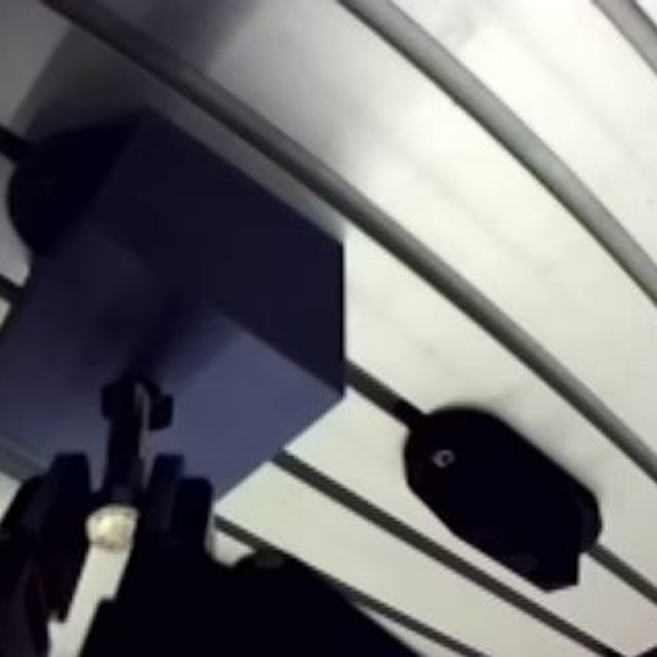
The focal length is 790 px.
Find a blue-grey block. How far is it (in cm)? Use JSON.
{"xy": [185, 290], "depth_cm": 17.3}
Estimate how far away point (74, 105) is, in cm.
21.4
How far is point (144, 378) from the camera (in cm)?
19.0
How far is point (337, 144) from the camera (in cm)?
21.7
